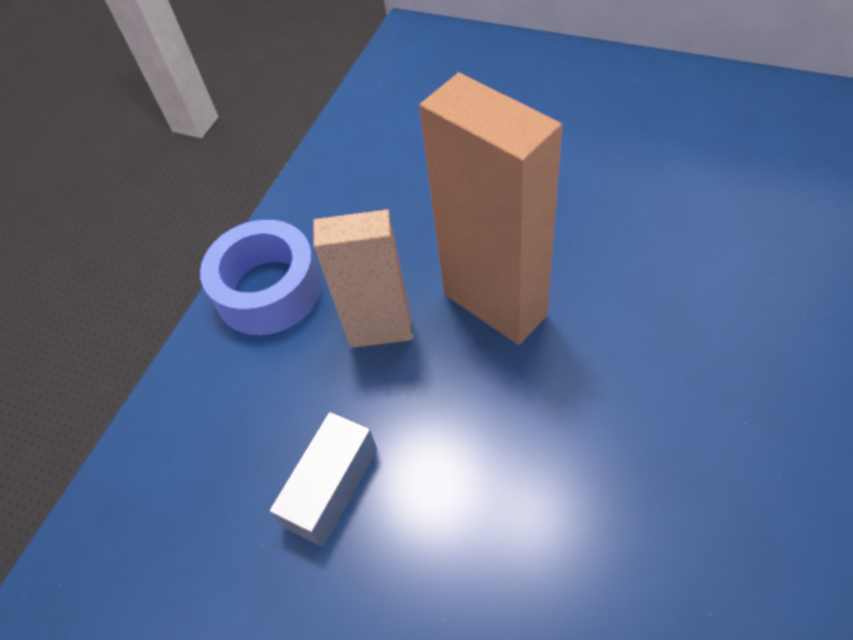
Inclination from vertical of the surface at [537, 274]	0°
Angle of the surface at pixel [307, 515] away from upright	90°
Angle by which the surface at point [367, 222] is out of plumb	90°
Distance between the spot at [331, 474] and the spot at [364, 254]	184 millimetres
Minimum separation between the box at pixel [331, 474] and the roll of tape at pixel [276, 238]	134 millimetres
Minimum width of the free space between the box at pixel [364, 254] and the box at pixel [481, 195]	42 millimetres
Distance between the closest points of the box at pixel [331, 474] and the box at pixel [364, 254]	91 millimetres
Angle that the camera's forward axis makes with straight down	34°
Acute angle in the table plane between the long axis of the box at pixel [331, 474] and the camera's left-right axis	64°
